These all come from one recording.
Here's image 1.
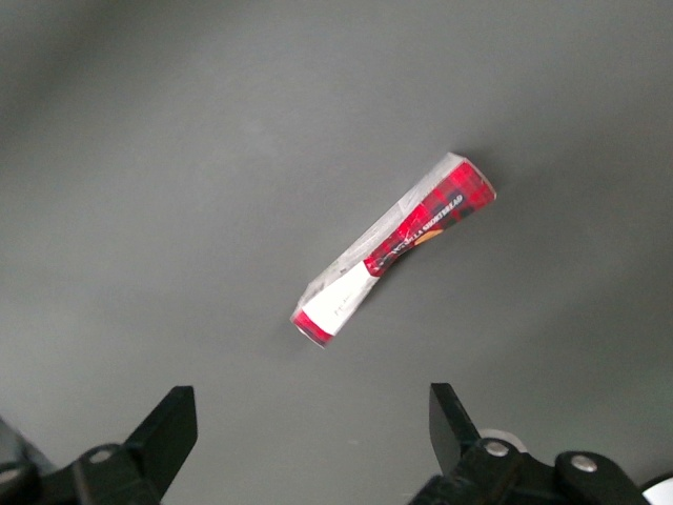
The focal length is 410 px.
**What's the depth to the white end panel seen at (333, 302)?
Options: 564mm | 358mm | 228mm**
358mm

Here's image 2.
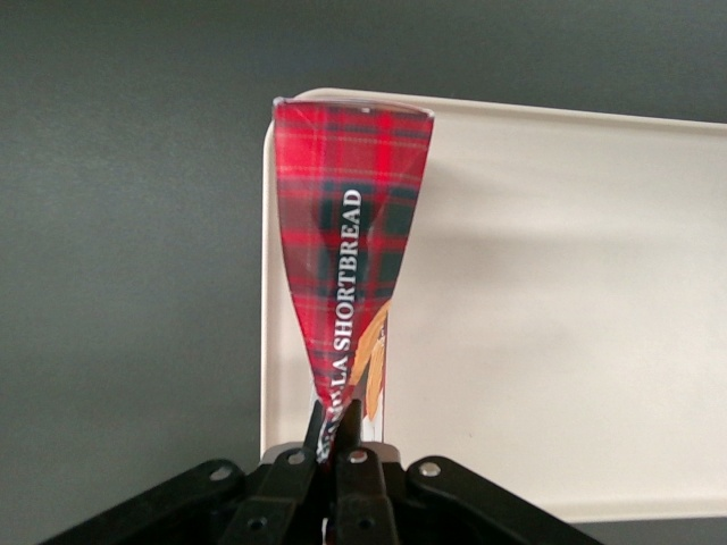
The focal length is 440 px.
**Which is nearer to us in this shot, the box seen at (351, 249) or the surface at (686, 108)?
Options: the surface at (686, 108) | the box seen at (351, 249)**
the box seen at (351, 249)

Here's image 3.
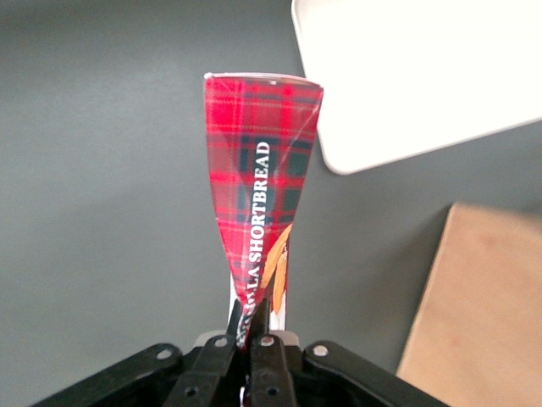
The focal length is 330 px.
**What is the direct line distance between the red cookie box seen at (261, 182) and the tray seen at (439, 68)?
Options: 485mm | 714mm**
485mm

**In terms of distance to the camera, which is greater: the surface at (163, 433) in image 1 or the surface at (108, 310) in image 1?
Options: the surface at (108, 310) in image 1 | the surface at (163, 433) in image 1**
the surface at (108, 310) in image 1

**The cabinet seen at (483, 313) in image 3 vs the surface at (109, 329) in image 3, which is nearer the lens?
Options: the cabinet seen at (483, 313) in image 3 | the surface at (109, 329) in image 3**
the cabinet seen at (483, 313) in image 3

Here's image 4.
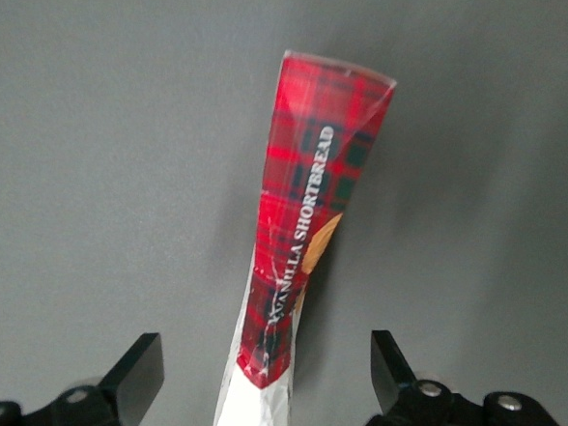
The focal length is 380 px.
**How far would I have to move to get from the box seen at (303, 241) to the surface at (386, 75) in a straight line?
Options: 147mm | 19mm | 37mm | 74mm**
147mm

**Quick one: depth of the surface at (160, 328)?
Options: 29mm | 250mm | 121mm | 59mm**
250mm

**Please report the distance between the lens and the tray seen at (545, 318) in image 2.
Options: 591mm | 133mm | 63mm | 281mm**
281mm

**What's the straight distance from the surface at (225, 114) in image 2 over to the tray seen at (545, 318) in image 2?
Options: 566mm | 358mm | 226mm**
226mm

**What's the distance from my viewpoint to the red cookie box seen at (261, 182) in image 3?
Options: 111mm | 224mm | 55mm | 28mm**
111mm

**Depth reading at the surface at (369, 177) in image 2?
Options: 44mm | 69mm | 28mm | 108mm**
108mm

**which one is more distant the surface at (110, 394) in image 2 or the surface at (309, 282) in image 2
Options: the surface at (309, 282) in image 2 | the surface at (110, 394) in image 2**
the surface at (110, 394) in image 2

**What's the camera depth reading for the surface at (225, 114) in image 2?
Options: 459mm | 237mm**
237mm

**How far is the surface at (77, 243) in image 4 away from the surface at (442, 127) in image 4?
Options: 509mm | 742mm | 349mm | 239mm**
239mm

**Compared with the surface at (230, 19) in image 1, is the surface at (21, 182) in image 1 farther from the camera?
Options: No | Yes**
Yes

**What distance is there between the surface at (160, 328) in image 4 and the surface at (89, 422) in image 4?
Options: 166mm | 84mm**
166mm

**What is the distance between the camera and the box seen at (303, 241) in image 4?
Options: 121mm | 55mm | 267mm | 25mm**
121mm

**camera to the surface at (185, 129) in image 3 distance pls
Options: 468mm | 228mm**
468mm

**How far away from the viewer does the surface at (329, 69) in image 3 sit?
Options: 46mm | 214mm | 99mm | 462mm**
462mm

